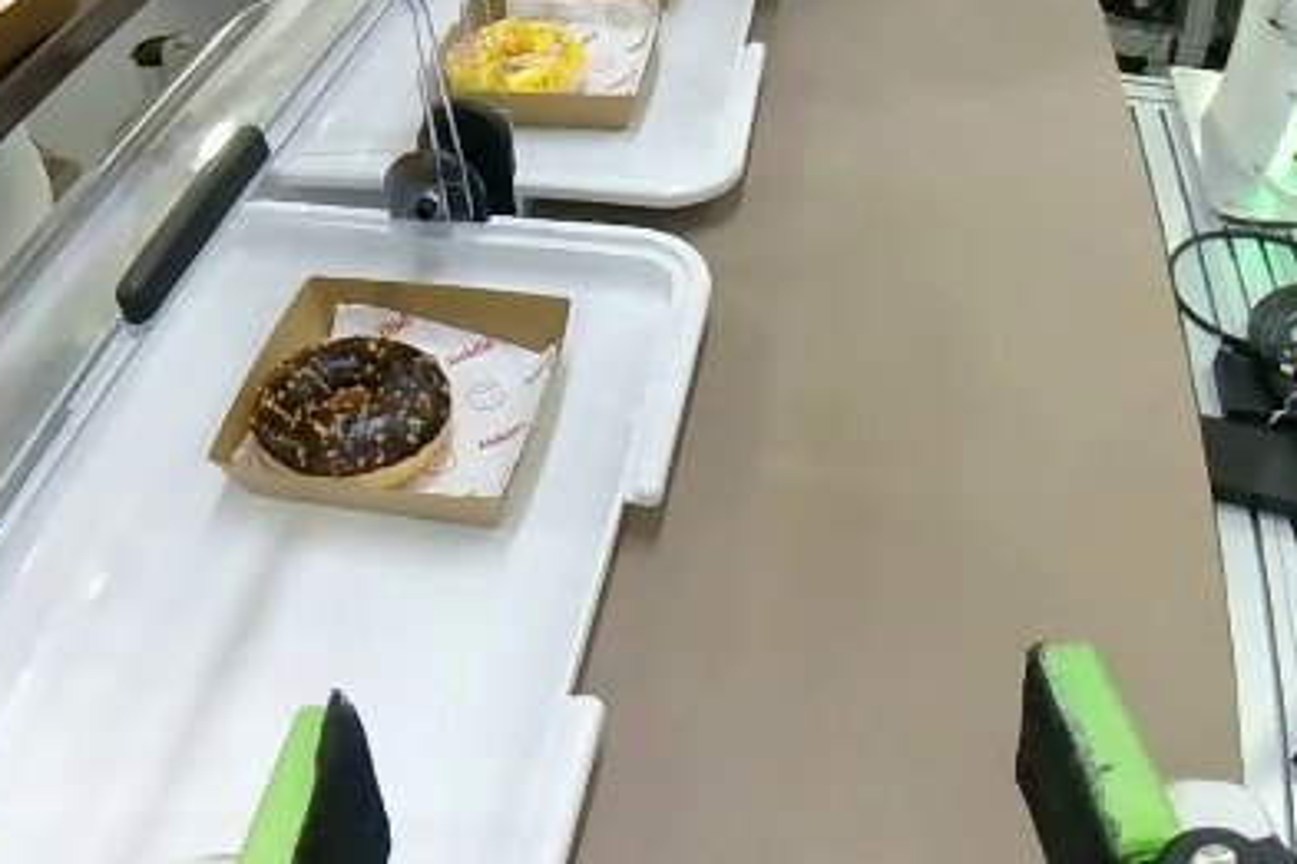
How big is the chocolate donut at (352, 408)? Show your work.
Real span ≈ 9.0 cm
Edges: (258, 394), (448, 421)
Span in pixels = √((448 − 258)² + (421 − 394)²) = 192 px
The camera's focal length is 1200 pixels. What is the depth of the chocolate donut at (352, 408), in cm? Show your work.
Distance = focal length × real span ÷ span in pixels = 1200 × 9.0 ÷ 192 = 56.2 cm
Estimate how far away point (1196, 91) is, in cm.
101.6
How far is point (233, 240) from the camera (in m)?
0.655
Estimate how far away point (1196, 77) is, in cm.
103.2
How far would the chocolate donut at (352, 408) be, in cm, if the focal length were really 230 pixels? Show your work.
Distance = focal length × real span ÷ span in pixels = 230 × 9.0 ÷ 192 = 10.8 cm
